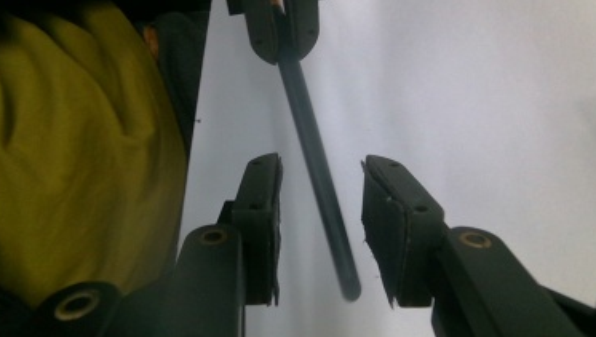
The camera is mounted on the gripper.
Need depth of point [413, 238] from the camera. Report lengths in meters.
The depth is 0.07m.

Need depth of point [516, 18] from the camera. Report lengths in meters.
The depth is 0.17m.

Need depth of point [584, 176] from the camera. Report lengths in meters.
The depth is 0.16m.

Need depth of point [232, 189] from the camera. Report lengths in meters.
The depth is 0.18m.

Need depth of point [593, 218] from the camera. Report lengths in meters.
The depth is 0.15m.

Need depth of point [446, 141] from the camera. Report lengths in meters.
The depth is 0.17m.

